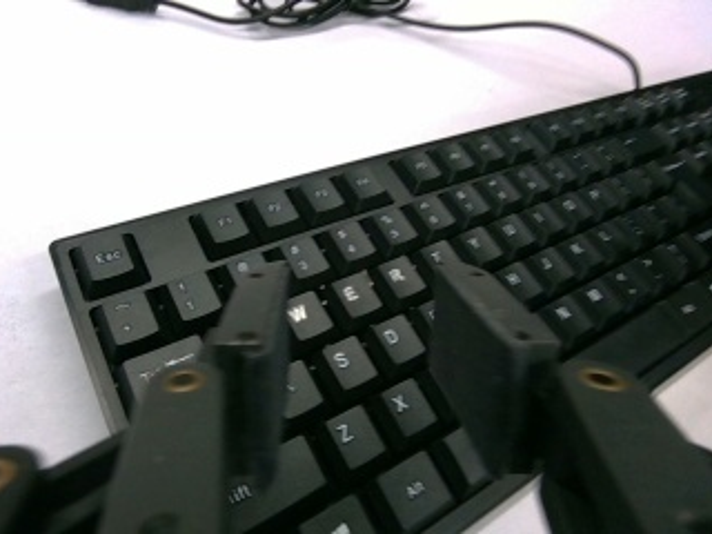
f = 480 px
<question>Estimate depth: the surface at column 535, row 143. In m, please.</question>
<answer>The estimated depth of the surface at column 535, row 143 from the camera is 0.236m.</answer>
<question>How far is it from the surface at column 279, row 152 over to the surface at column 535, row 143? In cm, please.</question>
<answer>The straight-line distance between the surface at column 279, row 152 and the surface at column 535, row 143 is 12.2cm.</answer>
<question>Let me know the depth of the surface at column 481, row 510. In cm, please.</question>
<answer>The z-distance from the camera to the surface at column 481, row 510 is 13.8cm.</answer>
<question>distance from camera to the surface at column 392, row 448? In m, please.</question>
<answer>Along the camera's viewing axis, the surface at column 392, row 448 is 0.139m out.</answer>
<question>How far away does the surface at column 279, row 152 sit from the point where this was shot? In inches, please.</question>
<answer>The distance between the lens and the surface at column 279, row 152 is 8.5in.</answer>
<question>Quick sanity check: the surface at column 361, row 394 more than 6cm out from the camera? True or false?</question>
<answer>true</answer>
